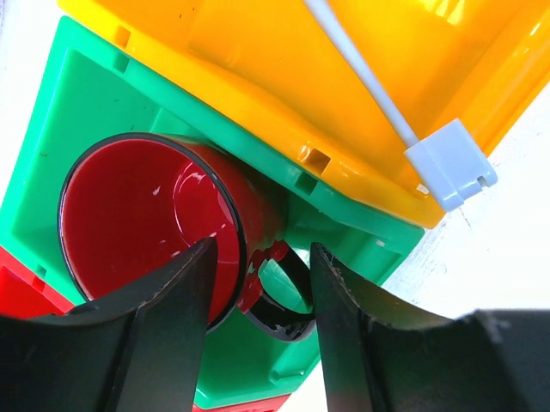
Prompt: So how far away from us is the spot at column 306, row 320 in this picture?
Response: around 13.0 cm

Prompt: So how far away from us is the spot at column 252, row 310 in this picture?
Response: around 13.1 cm

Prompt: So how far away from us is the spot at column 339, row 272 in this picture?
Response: around 10.4 cm

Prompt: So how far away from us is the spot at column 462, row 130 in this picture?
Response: around 11.7 cm

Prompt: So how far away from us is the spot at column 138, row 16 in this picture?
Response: around 15.1 cm

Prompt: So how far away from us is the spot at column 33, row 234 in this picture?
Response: around 17.2 cm

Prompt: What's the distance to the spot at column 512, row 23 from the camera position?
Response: around 13.6 cm

